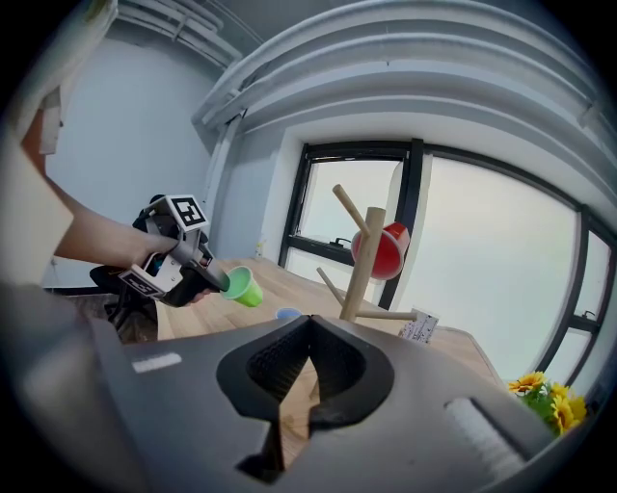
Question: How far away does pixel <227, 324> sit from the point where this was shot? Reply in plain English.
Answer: 34.4 cm.

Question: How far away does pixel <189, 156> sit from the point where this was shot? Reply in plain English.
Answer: 119.8 cm.

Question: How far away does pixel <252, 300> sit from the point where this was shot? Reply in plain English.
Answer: 27.0 cm.

